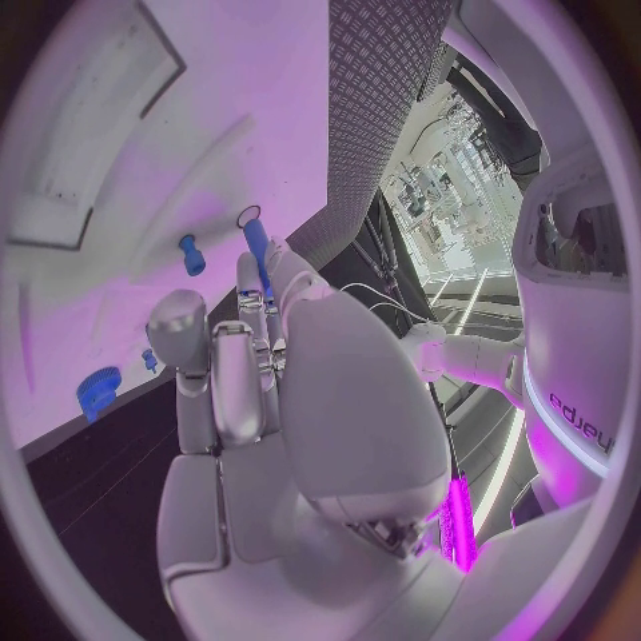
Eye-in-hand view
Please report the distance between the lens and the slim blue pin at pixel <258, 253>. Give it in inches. 4.9
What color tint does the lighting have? Purple
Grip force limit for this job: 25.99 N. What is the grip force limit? 25.99 N
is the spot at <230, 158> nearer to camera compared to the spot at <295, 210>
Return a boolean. True
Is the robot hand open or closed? The hand's fingers are closed around a blue cylindrical part.
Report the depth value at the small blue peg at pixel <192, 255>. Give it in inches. 3.9
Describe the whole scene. A pale robot hand holds a blue cylindrical part over a white table, where a few other blue parts lie. Part of the robot's body and head is visible on the right, with a bright room and light strips behind it. The view is a round, wide-angle one with a purple tint.
